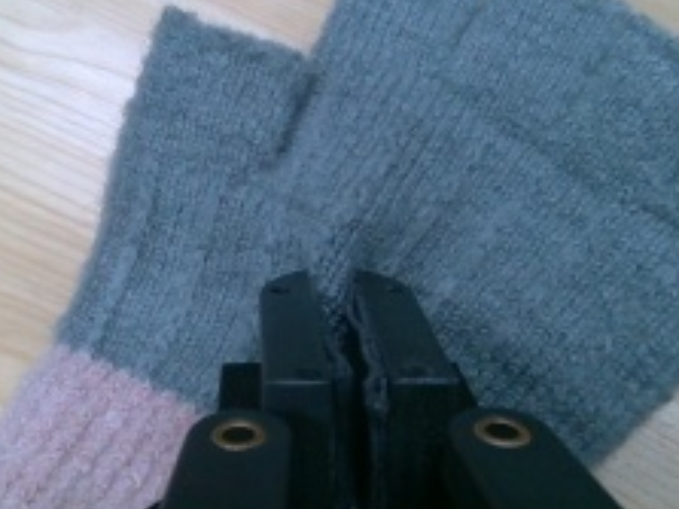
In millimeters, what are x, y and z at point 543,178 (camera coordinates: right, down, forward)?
(32, -12, 108)

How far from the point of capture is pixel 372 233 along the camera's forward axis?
107 mm

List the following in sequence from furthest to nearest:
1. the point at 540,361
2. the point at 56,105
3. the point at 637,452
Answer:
1. the point at 56,105
2. the point at 637,452
3. the point at 540,361

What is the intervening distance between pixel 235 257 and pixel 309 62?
0.035 meters

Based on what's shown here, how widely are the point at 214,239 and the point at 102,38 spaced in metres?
0.121

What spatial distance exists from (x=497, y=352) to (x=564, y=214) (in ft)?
0.078

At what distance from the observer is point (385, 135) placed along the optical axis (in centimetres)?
10.7

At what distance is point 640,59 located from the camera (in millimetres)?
108

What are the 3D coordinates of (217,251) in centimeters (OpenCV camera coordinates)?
(-2.0, 0.0, 10.8)

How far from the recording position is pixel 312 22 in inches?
7.96

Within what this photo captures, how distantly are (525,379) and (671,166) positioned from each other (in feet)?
0.129

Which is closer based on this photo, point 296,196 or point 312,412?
point 312,412

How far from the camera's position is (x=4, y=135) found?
18.6 cm

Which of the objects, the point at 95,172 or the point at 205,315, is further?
the point at 95,172

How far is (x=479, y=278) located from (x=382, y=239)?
0.65 inches

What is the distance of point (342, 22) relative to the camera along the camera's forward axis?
11.3cm

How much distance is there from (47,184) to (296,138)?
0.105 m

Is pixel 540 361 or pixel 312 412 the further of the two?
pixel 540 361

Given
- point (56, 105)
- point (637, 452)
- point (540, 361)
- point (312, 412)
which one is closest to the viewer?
point (312, 412)

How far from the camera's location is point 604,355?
104 millimetres

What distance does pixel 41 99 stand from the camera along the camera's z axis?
0.190 meters

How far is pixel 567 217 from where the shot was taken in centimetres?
10.7

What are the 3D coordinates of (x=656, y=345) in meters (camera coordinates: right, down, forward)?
(0.047, 0.014, 0.104)
